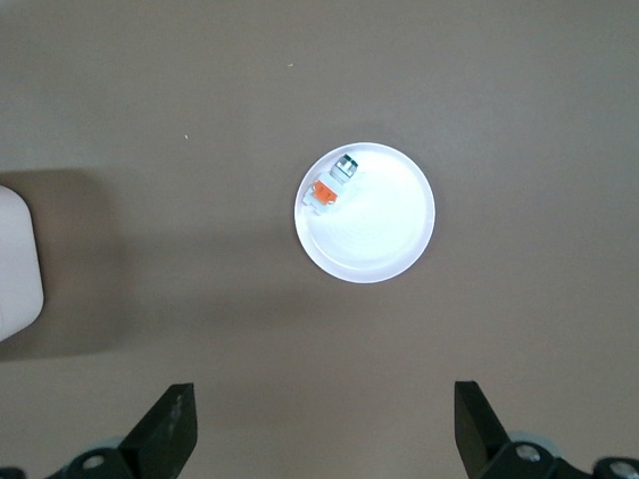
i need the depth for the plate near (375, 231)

That's 23.5 in.

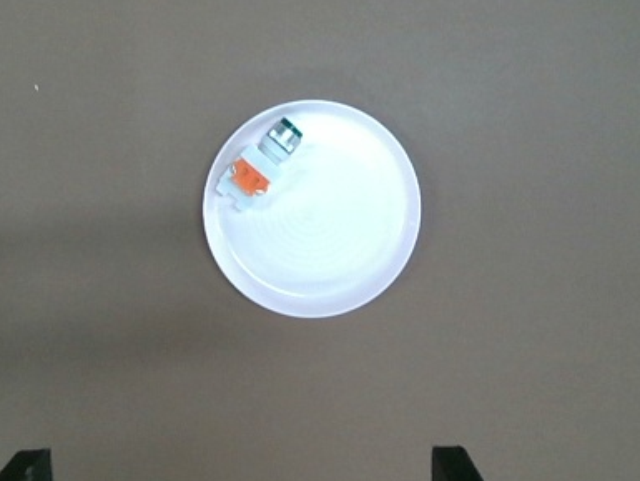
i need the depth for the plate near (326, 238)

That's 22.2 in.

